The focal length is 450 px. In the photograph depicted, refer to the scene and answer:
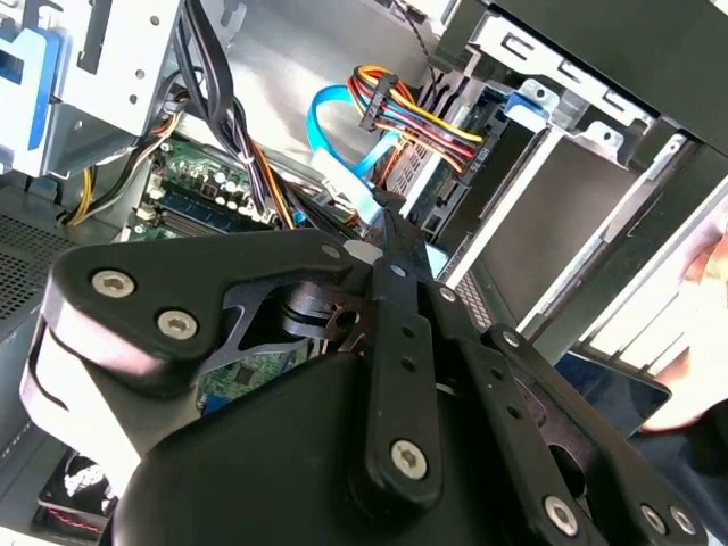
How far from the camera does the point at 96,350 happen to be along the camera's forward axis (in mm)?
67

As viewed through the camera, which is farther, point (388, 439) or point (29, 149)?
point (29, 149)

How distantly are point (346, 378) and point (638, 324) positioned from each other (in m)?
0.441

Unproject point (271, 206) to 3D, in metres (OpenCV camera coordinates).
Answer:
(-0.061, -0.043, 0.303)

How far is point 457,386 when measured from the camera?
0.094 meters

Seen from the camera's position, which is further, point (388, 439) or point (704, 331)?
point (704, 331)

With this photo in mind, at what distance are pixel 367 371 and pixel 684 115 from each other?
0.170m

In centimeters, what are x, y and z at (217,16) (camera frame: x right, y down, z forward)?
(-8.1, -14.2, 24.9)

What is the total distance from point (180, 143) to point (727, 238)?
449mm

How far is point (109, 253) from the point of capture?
78 millimetres

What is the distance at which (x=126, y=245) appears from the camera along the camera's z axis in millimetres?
81

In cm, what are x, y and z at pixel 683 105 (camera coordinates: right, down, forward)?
(12.1, -6.3, 16.9)

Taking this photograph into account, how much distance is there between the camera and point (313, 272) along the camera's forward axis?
105mm

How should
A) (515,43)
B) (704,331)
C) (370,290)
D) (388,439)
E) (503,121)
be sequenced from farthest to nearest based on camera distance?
(704,331) → (503,121) → (515,43) → (370,290) → (388,439)

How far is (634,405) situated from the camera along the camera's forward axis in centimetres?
47.0

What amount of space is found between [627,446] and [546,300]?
0.126 metres

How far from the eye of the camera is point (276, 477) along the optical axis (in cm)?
6.1

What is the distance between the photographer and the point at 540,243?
0.275m

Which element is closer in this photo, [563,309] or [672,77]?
[672,77]

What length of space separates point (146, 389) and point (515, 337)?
91 millimetres

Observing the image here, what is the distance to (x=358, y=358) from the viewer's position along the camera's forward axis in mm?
91

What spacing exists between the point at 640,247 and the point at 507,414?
15.3 cm

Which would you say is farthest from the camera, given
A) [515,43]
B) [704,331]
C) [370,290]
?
[704,331]
